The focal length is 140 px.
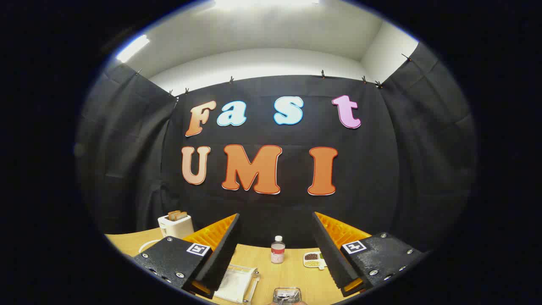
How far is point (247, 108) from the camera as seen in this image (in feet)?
2.76

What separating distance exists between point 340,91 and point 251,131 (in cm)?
67.1

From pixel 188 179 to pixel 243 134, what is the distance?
53.4 centimetres

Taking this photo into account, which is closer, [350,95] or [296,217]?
[296,217]

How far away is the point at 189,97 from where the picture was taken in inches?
38.92

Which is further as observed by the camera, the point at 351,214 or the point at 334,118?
the point at 334,118

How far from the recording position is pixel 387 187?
594mm

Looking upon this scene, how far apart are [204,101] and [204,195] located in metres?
0.82

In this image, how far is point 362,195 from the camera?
62.1cm

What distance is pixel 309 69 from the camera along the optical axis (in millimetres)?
906

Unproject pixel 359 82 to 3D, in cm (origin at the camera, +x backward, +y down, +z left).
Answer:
(-76.2, -66.7, -65.1)

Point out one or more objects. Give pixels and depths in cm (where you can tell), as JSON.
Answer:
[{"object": "small clear container", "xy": [286, 295]}, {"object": "white toaster", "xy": [175, 225], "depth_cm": 46.1}, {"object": "wooden worktop", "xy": [291, 275]}, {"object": "small clear bottle", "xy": [278, 250]}, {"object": "little white dish", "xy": [313, 259], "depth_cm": 45.3}, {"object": "white wire dish rack", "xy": [237, 282]}]

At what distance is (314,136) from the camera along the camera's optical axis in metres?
0.73

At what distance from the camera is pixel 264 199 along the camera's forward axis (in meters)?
0.71

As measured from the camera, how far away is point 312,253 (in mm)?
527

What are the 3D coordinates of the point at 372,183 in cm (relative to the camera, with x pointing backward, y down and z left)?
(-62.2, 16.0, -54.0)

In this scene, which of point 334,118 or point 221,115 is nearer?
point 334,118

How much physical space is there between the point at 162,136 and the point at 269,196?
1.01m
